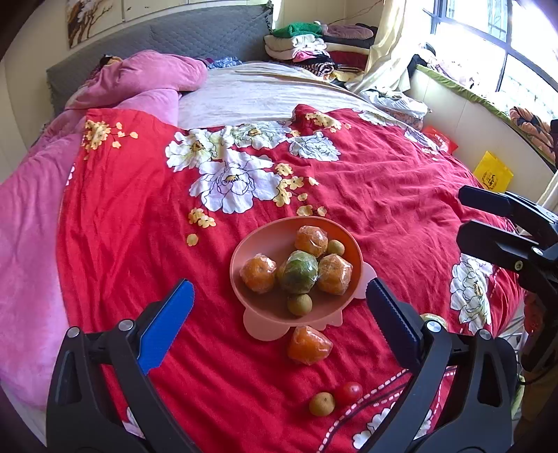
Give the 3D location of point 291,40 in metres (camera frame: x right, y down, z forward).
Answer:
(0.094, -1.378, 1.183)

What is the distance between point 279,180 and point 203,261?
0.560 feet

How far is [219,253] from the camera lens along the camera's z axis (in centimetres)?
25.0

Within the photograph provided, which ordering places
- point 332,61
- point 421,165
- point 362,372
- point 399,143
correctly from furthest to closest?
point 332,61 → point 399,143 → point 421,165 → point 362,372

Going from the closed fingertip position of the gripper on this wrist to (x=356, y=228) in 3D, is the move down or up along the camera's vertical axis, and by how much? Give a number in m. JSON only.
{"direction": "up", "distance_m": 0.028}

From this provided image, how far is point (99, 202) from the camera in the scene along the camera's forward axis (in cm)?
21.9

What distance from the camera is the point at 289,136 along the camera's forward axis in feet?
1.49

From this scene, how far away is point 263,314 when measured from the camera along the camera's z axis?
204 mm

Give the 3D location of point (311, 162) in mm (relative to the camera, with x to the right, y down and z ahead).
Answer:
(57, -106, 363)

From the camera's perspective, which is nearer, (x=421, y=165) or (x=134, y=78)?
(x=421, y=165)

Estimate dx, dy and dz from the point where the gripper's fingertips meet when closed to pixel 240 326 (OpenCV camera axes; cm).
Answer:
(-3.9, 7.2, 7.0)

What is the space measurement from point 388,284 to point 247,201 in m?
0.22

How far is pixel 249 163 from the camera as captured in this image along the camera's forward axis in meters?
0.36

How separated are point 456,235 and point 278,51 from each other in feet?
5.96

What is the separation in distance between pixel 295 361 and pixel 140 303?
19.2 centimetres

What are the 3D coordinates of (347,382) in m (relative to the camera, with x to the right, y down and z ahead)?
(0.069, 0.160, 0.163)

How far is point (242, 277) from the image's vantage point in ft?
0.73

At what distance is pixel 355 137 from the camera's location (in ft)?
1.50

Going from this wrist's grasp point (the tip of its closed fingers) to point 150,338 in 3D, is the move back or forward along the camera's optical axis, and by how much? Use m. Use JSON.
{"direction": "back", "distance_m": 0.067}

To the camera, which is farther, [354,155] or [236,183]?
[354,155]

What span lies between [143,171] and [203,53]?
5.514 ft

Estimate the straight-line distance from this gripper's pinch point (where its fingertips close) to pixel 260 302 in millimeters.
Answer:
103

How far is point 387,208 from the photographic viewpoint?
0.30 metres

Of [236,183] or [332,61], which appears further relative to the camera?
[332,61]

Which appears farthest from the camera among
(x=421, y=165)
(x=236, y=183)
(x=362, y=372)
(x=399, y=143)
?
(x=399, y=143)

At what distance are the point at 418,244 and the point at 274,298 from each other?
21.6cm

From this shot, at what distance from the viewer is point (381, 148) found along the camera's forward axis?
0.43m
